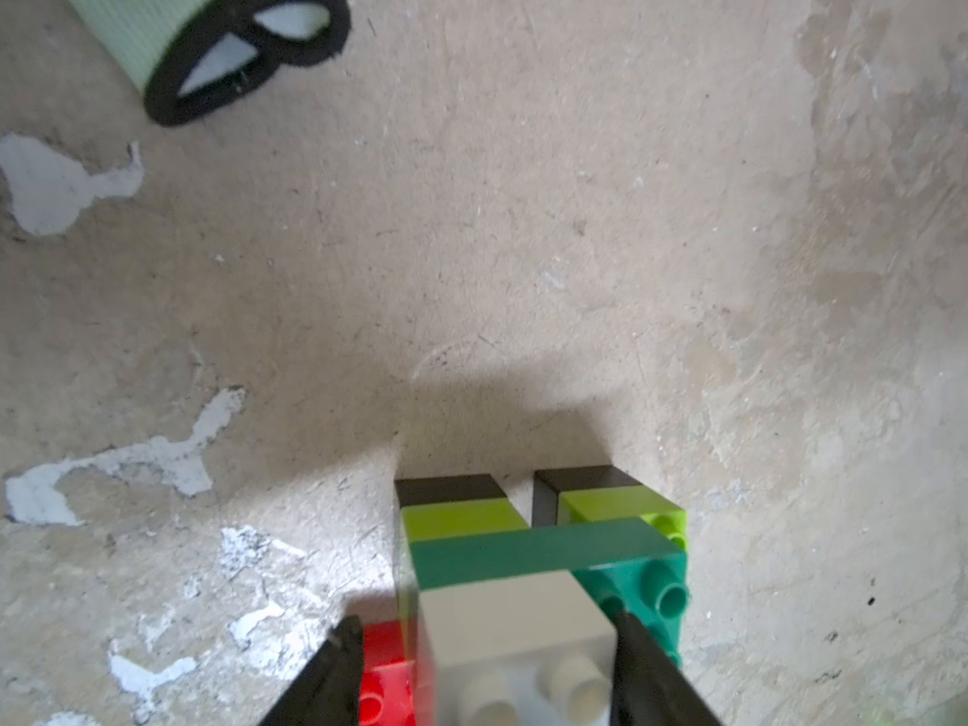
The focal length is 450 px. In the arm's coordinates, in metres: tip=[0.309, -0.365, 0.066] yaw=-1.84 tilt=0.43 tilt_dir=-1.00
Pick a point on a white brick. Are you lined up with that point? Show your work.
White brick: at (515, 639)
Spot straight below the gripper: (491, 641)
Error right in the picture ~ -0.001 m
Error up in the picture ~ 0.014 m
Picture right, in the arm's axes = (cos(yaw), sin(yaw)) = (cos(-1.84), sin(-1.84)) = (-0.266, -0.964)
Picture up, in the arm's axes = (-sin(yaw), cos(yaw)) = (0.964, -0.266)
Move = error right * picture right + error up * picture up = -0.001 * (-0.266, -0.964) + 0.014 * (0.964, -0.266) = (0.014, -0.003) m
Target = tip + move = (0.309, -0.365) + (0.014, -0.003) = (0.323, -0.368) m
Distance to move = sqrt(0.014**2 + (-0.003)**2) = 0.014 m
Lined up (within 0.02 m)? 0.014 < 0.02, so yes
